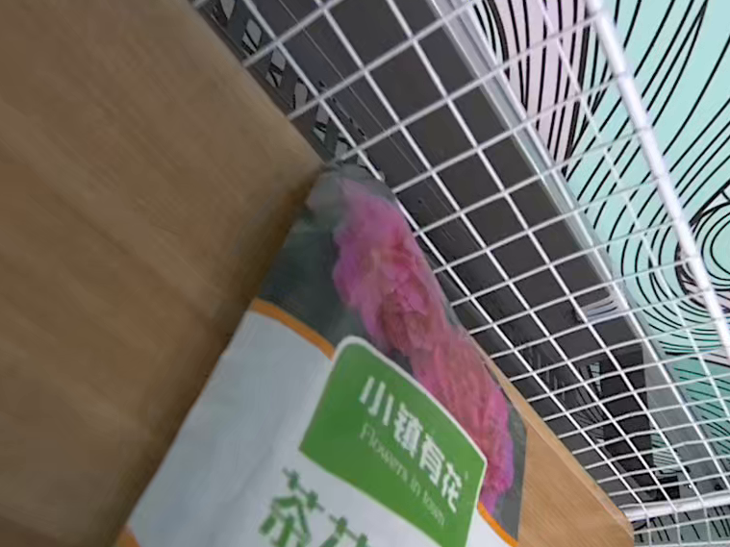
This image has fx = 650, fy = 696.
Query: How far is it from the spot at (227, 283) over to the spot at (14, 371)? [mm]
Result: 39 mm
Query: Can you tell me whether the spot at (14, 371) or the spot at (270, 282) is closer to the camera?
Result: the spot at (14, 371)
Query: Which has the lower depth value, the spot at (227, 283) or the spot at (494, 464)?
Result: the spot at (227, 283)
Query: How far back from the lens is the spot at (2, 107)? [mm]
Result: 108 mm
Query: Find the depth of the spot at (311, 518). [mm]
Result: 104 mm
